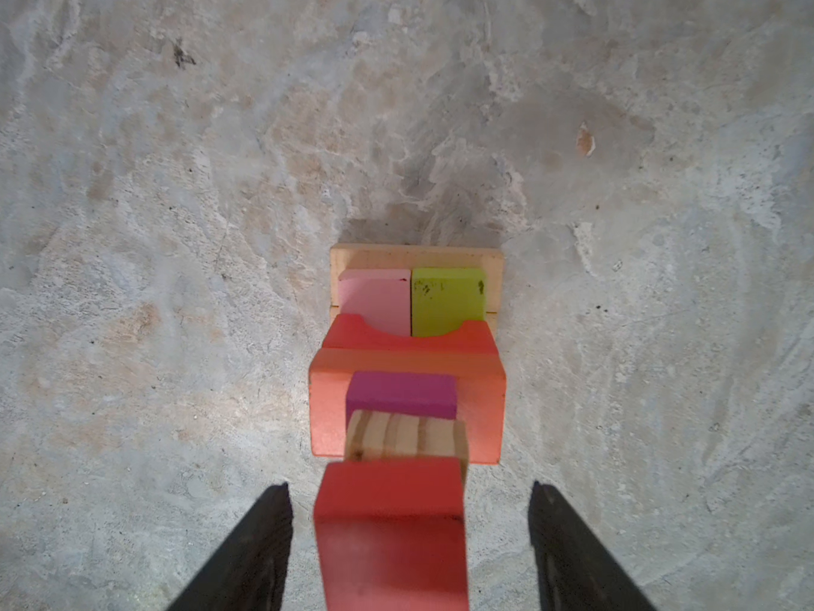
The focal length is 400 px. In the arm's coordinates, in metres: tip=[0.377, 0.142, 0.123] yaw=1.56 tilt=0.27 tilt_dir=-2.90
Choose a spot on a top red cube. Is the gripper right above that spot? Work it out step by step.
Top red cube: at (392, 533)
Spot straight below the gripper: (404, 510)
Error right in the picture ≈ -0.001 m
Error up in the picture ≈ 0.006 m (measured in the arm's xy plane; from this camera angle, the point appears below the landing spot)
Picture right, in the arm's axes = (cos(yaw), sin(yaw)) = (cos(1.56), sin(1.56)) = (0.011, 1.000)
Picture up, in the arm's axes = (-sin(yaw), cos(yaw)) = (-1.000, 0.011)
Move = error right × picture right + error up × picture up = -0.001 × (0.011, 1.000) + 0.006 × (-1.000, 0.011) = (-0.006, -0.001) m
New position = tip + move = (0.377, 0.142) + (-0.006, -0.001) = (0.371, 0.141) m
Length of the move = √((-0.006)² + (-0.001)²) = 0.006 m
Lined up (within 0.02 m)? 0.006 < 0.02, so yes
